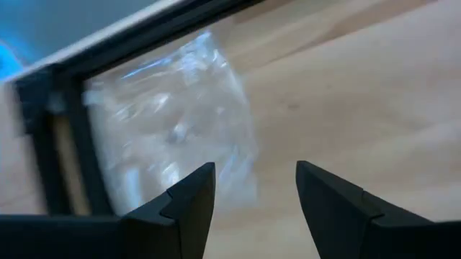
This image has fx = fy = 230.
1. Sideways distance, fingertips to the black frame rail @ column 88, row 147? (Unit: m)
0.168 metres left
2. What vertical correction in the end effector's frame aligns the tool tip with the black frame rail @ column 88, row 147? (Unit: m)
0.048 metres down
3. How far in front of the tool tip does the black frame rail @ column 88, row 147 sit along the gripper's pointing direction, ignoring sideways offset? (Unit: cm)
13.5 centimetres
